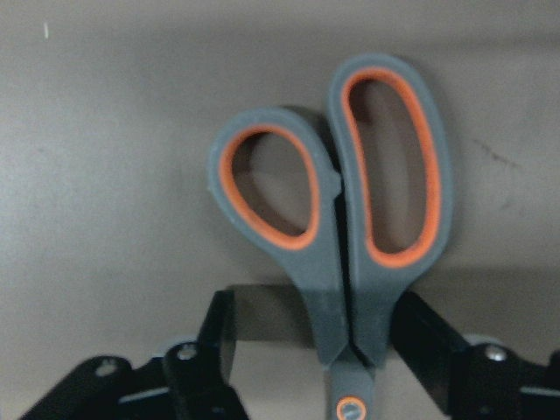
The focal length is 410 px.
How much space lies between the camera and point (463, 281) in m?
0.14

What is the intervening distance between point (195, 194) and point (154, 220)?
1.8cm

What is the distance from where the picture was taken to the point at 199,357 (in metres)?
0.11

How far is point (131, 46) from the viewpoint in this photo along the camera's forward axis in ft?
0.45

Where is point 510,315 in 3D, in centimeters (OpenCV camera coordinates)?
(7.7, 3.7, 14.0)

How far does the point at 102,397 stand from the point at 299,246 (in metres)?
0.07

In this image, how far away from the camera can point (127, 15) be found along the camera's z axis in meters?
0.14

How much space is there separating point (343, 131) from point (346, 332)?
0.220ft

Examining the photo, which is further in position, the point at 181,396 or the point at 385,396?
the point at 385,396

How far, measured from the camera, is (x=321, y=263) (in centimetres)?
13.6

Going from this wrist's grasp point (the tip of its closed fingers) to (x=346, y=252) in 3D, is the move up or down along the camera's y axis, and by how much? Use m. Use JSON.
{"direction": "up", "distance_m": 0.024}

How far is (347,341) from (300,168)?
6.1 cm

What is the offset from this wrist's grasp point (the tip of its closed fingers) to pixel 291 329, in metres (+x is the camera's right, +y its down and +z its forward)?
(-0.010, 0.005, -0.010)

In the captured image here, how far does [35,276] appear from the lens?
15.4cm

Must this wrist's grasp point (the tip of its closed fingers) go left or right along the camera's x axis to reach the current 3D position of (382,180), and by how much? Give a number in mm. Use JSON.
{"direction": "right", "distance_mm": 20}

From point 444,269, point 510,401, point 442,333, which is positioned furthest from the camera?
point 444,269

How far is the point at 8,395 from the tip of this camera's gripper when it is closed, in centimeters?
12.9

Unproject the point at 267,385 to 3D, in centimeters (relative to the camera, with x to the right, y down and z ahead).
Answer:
(-0.8, 6.6, 15.3)

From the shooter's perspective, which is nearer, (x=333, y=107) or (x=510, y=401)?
(x=510, y=401)

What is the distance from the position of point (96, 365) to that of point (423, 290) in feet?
0.34

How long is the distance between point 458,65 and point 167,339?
13.9cm

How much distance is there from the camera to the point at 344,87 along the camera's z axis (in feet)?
0.42

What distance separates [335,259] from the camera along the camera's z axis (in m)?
0.14

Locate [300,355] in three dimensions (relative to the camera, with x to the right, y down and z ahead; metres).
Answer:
(0.005, 0.054, 0.150)

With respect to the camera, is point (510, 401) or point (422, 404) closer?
point (510, 401)

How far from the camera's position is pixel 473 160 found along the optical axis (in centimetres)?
13.4

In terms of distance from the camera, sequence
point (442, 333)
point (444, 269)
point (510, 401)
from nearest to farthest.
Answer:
point (510, 401) < point (442, 333) < point (444, 269)
